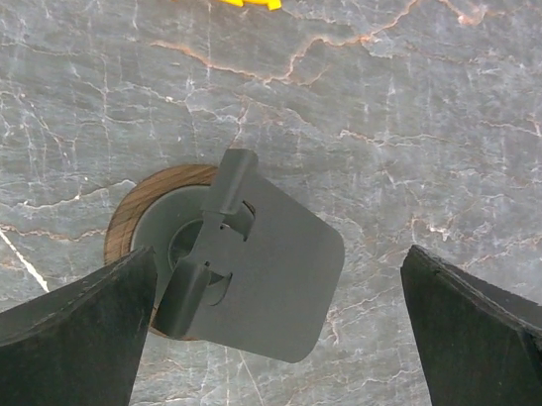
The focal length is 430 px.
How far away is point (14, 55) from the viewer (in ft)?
0.670

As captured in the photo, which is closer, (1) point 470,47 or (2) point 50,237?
(2) point 50,237

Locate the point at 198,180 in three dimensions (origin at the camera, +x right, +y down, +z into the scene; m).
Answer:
(-0.038, -0.012, 0.227)

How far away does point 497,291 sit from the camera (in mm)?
98

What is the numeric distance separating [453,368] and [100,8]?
22.5 cm

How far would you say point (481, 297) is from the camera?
9.4 centimetres

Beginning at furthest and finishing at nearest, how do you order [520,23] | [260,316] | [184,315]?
1. [520,23]
2. [260,316]
3. [184,315]

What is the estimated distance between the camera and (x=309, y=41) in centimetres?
26.8

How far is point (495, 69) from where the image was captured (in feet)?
1.098

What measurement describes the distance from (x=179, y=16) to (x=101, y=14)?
0.040m

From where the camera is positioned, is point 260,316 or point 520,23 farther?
point 520,23

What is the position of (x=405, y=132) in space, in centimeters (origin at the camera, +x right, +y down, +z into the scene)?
(9.4, -4.9, 29.5)

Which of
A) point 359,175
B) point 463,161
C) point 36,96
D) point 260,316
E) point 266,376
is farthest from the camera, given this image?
point 463,161

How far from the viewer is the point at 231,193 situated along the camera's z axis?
15.1 centimetres

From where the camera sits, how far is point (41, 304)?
95 mm

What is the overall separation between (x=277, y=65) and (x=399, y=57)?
0.313ft

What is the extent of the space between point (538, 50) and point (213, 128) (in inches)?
11.72

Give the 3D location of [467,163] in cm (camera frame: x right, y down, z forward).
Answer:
(14.8, -2.9, 31.8)

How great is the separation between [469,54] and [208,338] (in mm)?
289

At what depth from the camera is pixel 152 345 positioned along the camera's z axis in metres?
0.224

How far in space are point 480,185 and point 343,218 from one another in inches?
4.99

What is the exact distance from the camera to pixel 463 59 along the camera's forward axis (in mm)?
320

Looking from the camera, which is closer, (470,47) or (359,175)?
(359,175)
